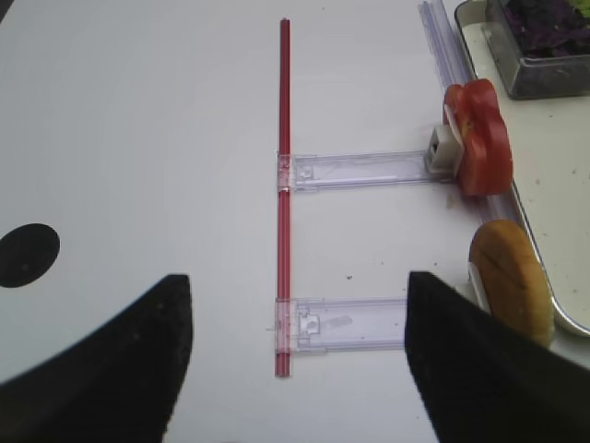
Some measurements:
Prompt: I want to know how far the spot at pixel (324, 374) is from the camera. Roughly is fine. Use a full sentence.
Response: Along the camera's viewing axis, the spot at pixel (324, 374) is 31 centimetres out.

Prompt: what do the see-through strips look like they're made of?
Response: they look like clear plastic.

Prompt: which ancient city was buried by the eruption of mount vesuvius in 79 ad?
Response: pompeii

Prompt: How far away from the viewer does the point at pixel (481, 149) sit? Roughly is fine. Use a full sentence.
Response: The point at pixel (481, 149) appears at a camera distance of 33 centimetres.

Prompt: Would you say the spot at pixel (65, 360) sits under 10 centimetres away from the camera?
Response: Yes

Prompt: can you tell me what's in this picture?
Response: it's a view down onto a white surface with a thin red rod, two clear strips, a red piece and a tan bun-like piece on the right, and part of a tray with a container of purple and green leafy stuff, with blurry dark gripper fingers at the bottom.

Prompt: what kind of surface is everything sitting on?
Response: it's all on a plain white tabletop.

